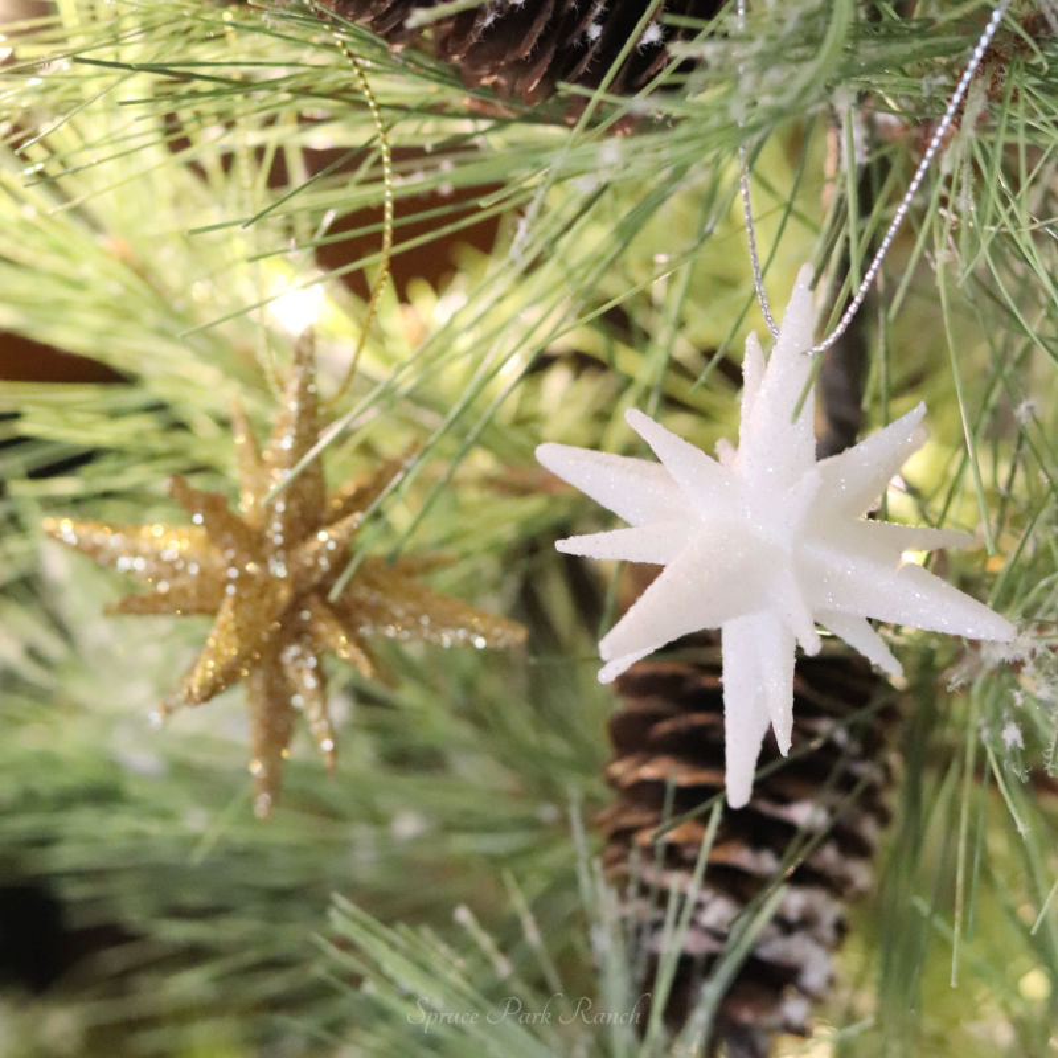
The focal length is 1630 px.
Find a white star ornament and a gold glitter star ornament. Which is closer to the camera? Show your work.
White star ornament: at (767, 544), depth ≈ 26.8 cm
Gold glitter star ornament: at (278, 583), depth ≈ 33.7 cm
Comparison: 26.8 < 33.7
Closer: white star ornament
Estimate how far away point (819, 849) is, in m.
0.354
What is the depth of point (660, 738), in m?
0.359
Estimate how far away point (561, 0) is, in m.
0.283
